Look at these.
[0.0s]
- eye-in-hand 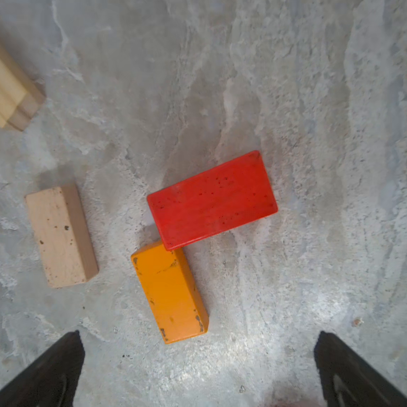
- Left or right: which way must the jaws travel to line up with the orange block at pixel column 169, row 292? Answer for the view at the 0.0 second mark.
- left
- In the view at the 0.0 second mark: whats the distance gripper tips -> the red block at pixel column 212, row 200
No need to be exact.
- 61mm
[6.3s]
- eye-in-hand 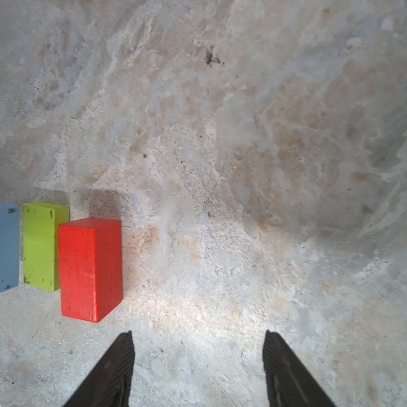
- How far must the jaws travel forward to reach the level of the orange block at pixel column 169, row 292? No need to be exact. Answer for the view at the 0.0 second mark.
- 48mm
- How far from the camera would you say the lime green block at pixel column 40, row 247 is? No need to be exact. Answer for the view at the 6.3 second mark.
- 179mm
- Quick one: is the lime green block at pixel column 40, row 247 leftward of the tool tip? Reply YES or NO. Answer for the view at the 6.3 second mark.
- YES
